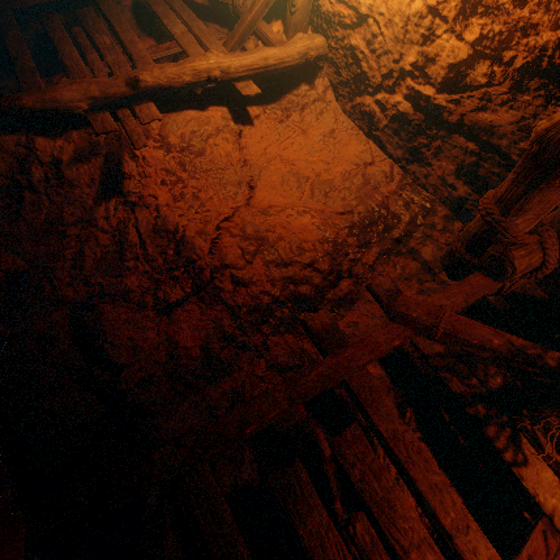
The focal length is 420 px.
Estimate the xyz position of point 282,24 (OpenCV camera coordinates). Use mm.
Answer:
(25, -3449, 5410)

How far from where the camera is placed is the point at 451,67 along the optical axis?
12.8ft

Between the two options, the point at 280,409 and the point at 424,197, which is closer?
the point at 280,409

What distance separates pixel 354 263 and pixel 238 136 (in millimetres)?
2211

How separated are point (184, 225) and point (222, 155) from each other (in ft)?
3.95

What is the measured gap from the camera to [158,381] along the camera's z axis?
3340mm

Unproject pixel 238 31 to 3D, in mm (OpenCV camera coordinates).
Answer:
(-573, -3354, 5401)

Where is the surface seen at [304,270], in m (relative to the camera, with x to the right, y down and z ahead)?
(0.23, -0.10, 4.11)

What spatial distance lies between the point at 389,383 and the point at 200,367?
5.21 ft

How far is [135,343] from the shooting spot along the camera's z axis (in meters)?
3.52

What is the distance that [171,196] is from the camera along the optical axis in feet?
14.7

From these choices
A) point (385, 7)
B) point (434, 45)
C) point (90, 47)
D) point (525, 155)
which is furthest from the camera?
point (90, 47)

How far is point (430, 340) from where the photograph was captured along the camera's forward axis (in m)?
3.24

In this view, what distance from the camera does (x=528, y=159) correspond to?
117 inches

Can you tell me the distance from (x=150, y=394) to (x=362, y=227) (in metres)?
2.74

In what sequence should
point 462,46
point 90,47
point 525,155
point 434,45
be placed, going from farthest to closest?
point 90,47 → point 434,45 → point 462,46 → point 525,155

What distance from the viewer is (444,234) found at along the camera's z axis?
4.67 metres

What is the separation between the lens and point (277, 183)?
4.94 meters

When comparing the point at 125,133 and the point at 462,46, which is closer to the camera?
the point at 462,46

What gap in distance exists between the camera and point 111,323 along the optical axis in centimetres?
361

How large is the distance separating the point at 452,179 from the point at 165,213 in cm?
313

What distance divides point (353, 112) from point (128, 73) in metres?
2.87

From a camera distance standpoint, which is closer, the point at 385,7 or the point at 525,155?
the point at 525,155
